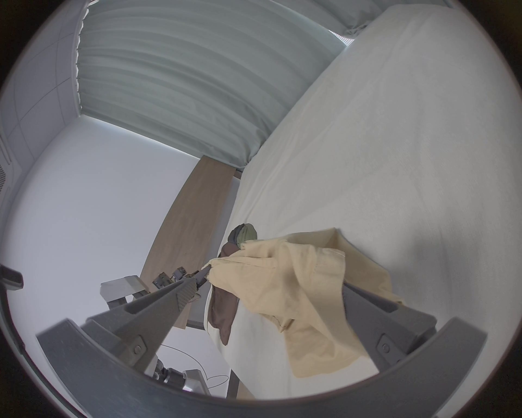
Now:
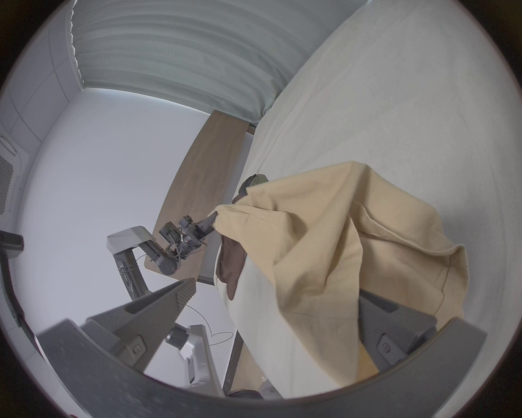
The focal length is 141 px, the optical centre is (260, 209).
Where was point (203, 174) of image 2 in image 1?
[192, 218]
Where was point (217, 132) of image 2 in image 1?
[206, 177]
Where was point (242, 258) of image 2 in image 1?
[235, 305]
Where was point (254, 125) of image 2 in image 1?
[240, 170]
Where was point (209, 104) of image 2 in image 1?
[199, 149]
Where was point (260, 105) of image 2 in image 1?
[246, 152]
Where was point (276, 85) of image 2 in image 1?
[260, 134]
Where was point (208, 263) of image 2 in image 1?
[197, 308]
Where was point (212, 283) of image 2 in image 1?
[202, 328]
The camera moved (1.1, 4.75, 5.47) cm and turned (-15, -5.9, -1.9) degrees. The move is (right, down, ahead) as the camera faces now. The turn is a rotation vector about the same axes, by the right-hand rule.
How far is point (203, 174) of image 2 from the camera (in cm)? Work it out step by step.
In image 1: (192, 218)
Lens distortion: small
With the camera's turn undone = (192, 218) rotated by (15, 5.9, 1.9) degrees = (208, 179)
Shift in x = 208 - 203 = 5 px, too small to triangulate
Estimated depth ≈ 103.1 cm
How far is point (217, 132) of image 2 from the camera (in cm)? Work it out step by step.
In image 1: (206, 177)
Lens distortion: too large to triangulate
Estimated depth ≈ 114.6 cm
